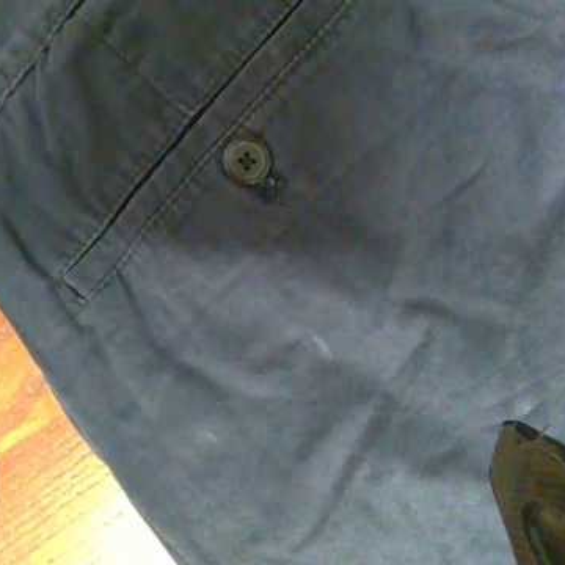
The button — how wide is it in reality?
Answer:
That'd be about 15mm.
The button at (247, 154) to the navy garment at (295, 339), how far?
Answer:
Somewhere around 62mm.
